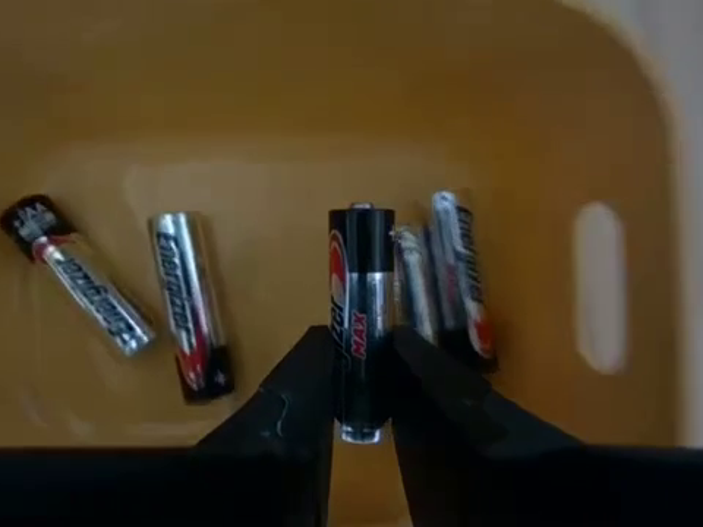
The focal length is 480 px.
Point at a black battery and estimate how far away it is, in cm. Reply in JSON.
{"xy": [361, 224], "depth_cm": 9.2}
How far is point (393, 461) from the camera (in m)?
0.12
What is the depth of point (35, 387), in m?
0.13
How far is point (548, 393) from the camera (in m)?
0.12
